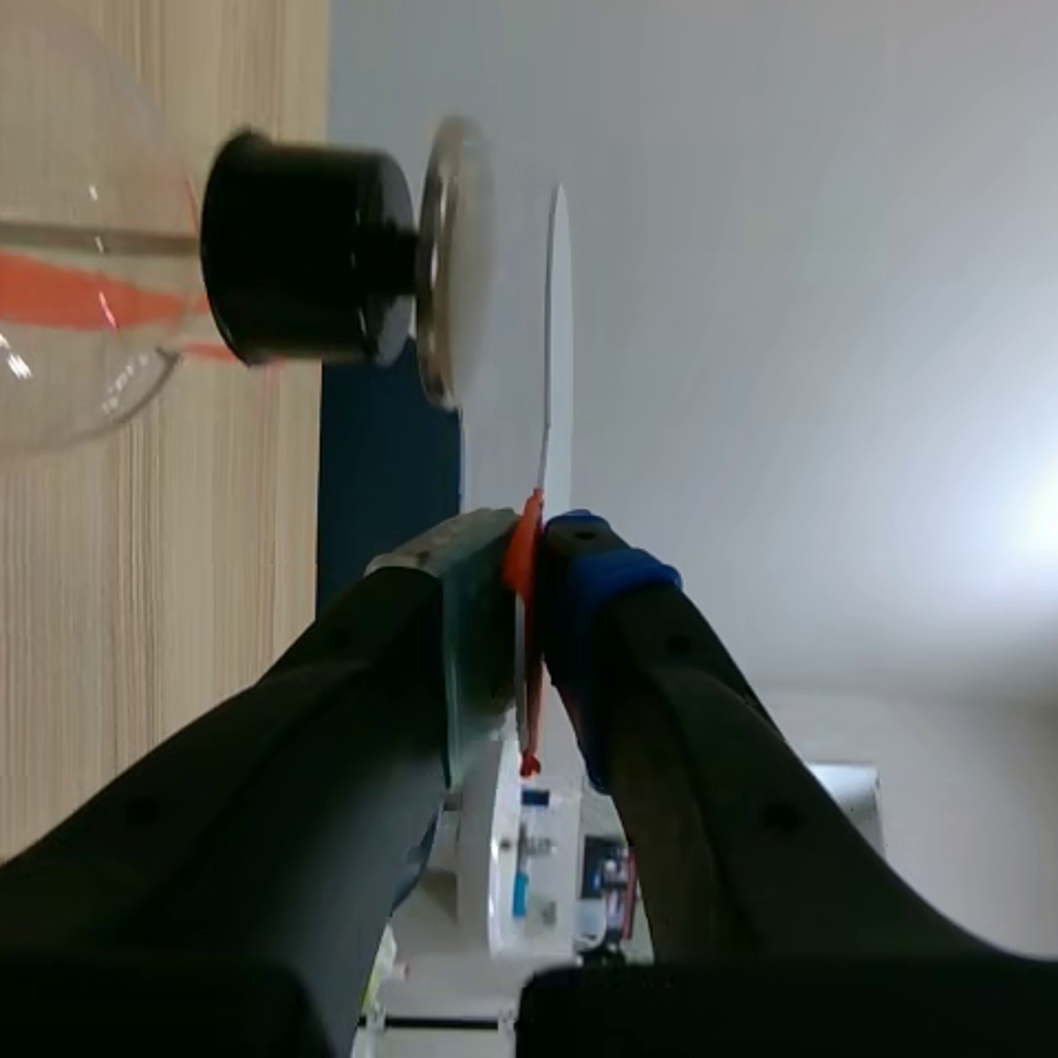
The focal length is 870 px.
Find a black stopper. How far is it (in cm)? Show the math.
Location: (307, 225)
Edge pixels: (307, 359), (311, 149)
Span in pixels = sqrt((311 - 307)**2 + (359 - 149)**2) = 210 px
Real span ~ 3.4 cm
Distance = focal length * real span / span in pixels = 870 * 3.4 / 210 = 14.1 cm
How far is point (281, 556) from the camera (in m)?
0.481
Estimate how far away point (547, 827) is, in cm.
255.1
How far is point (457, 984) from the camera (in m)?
2.237
